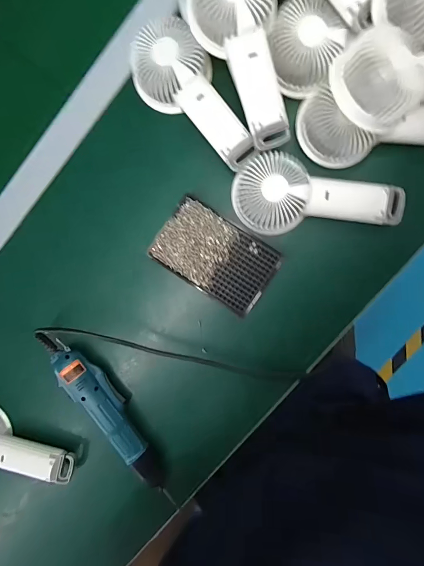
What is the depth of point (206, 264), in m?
0.356
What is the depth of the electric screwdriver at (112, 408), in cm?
38.5
